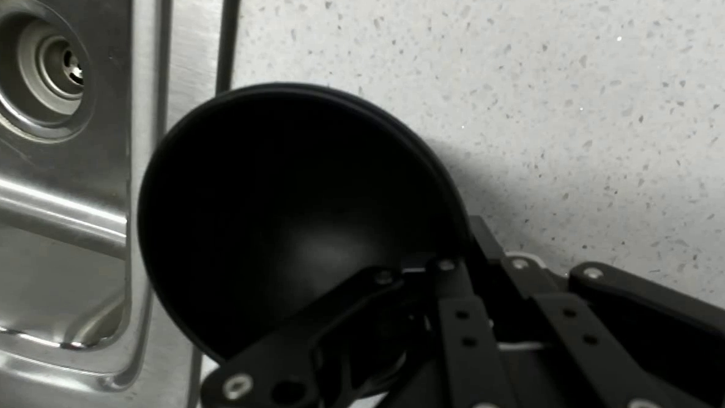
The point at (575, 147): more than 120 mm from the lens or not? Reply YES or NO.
YES
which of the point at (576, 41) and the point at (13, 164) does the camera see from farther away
point at (13, 164)
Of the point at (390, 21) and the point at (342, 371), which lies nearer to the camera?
point at (342, 371)
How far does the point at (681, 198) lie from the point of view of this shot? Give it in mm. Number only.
195
